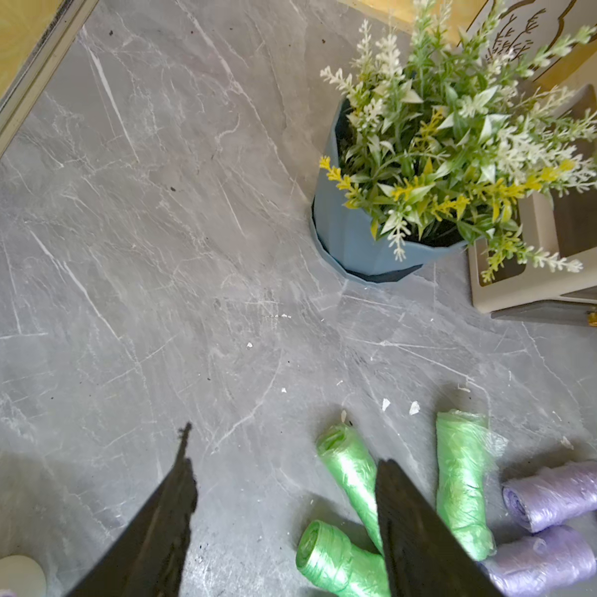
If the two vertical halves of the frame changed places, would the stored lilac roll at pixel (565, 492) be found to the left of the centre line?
Yes
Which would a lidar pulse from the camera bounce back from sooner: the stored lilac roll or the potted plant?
The potted plant
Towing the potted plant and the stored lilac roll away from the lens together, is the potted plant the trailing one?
Yes
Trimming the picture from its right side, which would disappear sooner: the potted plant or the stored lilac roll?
The stored lilac roll
